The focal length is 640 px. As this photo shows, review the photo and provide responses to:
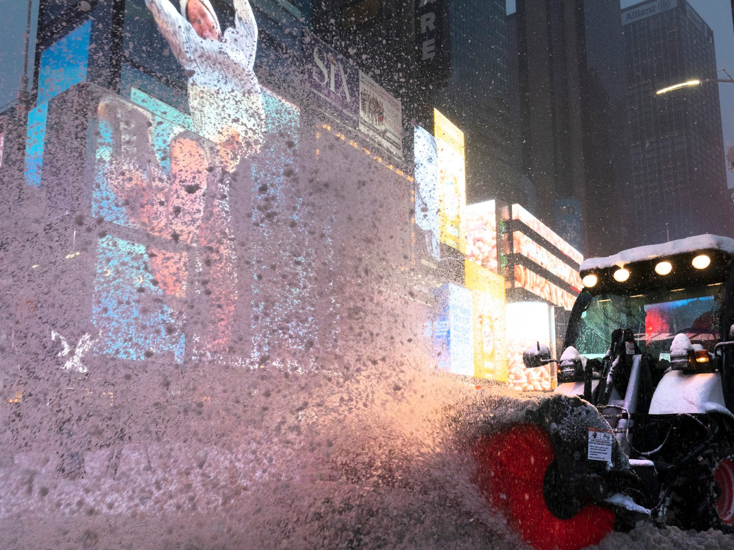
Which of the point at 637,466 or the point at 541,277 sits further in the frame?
the point at 541,277

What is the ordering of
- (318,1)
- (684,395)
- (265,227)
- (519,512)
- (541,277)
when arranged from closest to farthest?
(519,512), (684,395), (265,227), (318,1), (541,277)

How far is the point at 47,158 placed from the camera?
2001 centimetres

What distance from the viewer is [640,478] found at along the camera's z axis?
11.9 feet

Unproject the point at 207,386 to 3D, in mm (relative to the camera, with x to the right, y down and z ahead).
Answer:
(-1160, 824, 4835)

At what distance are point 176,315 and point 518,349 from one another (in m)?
37.8

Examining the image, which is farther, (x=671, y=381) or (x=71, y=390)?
(x=71, y=390)

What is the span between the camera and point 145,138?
18.4 meters

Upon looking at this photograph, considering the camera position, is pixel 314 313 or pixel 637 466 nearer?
pixel 637 466

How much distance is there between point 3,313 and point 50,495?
1.67 metres

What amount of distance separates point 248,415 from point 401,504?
144 centimetres

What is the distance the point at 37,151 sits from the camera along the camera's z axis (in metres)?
20.6

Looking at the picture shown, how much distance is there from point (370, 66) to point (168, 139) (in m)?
27.7

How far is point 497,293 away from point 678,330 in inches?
1654

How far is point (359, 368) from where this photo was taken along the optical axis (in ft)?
16.9

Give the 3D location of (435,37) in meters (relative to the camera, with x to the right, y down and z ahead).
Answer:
(3.63, -12.40, 33.35)

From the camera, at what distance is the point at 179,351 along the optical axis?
5004 mm

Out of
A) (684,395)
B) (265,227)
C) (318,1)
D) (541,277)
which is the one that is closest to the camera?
(684,395)

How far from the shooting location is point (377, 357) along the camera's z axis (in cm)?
529

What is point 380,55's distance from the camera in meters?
37.2

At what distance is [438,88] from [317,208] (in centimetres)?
3211

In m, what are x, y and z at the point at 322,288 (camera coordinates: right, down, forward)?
(-0.35, 0.12, 5.33)

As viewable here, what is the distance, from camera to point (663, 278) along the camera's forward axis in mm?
4989
